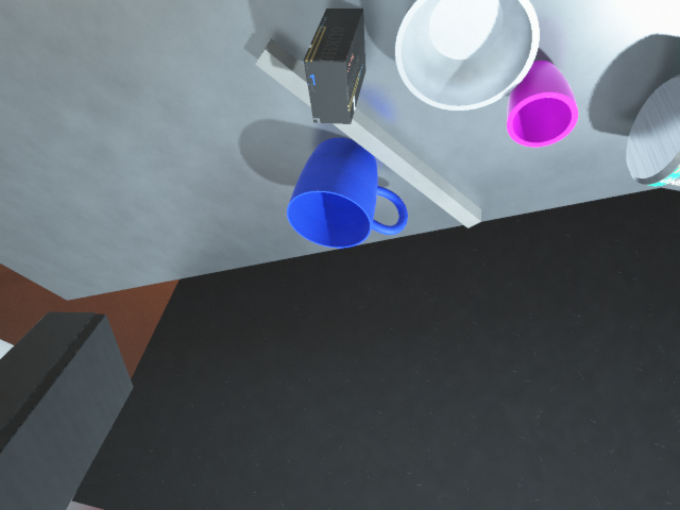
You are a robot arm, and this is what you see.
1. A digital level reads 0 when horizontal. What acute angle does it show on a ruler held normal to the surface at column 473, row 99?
6°
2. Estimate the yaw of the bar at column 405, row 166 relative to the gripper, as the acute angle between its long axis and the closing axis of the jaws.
39°
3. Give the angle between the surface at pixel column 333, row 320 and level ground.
90°
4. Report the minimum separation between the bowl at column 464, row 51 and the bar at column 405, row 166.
76 mm
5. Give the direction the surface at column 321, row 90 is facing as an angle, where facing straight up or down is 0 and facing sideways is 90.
0°
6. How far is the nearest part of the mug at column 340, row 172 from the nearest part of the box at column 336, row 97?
70 mm
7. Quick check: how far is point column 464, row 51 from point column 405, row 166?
126 mm
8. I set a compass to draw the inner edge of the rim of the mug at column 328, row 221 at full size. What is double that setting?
85 mm
